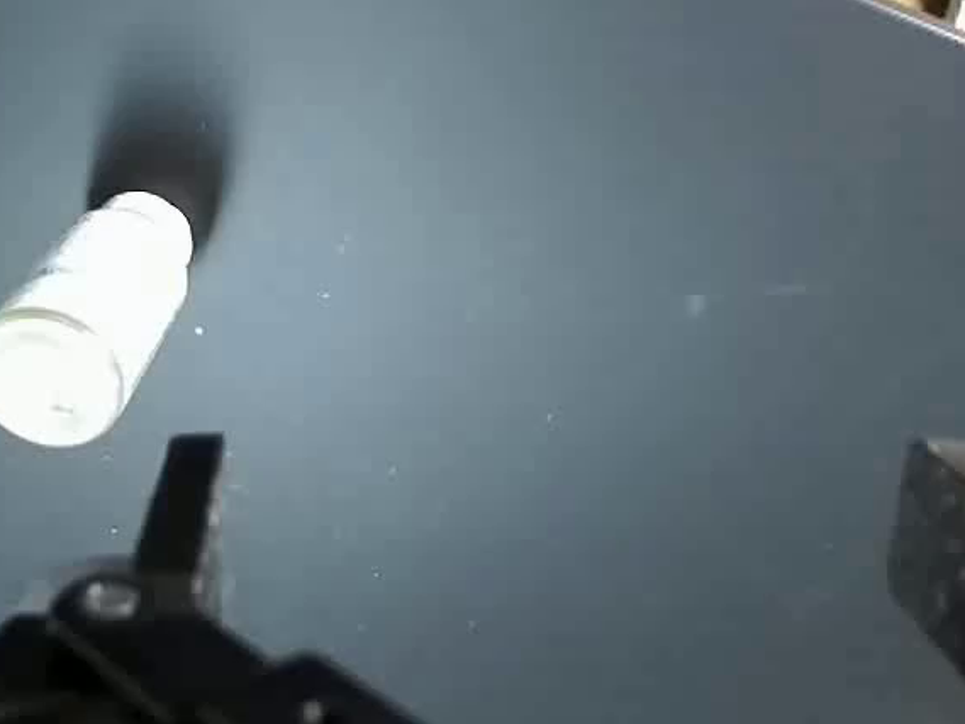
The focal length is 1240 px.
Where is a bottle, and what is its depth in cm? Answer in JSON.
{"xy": [63, 350], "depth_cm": 38.5}
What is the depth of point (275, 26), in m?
0.436
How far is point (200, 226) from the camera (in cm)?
47.8
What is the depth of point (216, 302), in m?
0.493
